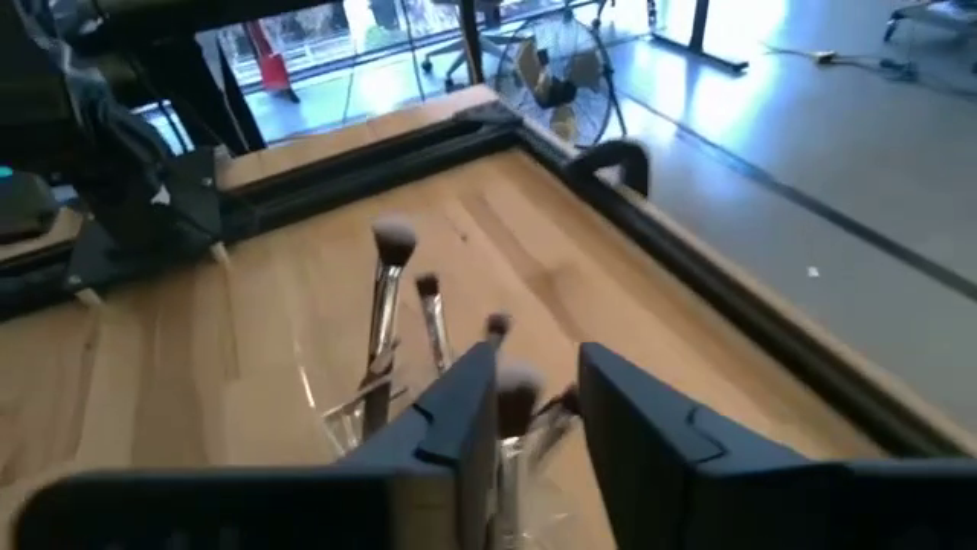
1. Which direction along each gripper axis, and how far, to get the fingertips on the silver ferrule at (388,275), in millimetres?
The TCP reaches the silver ferrule at (388,275) after a tool-frame translation of 66 mm to the left, 32 mm down and 138 mm forward.
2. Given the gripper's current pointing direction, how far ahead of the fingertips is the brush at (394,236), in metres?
The along-axis distance from the fingertips to the brush at (394,236) works out to 0.140 m.
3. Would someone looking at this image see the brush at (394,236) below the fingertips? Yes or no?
No.
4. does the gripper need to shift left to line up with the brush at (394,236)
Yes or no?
Yes.
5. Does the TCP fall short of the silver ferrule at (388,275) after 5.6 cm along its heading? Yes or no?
Yes.
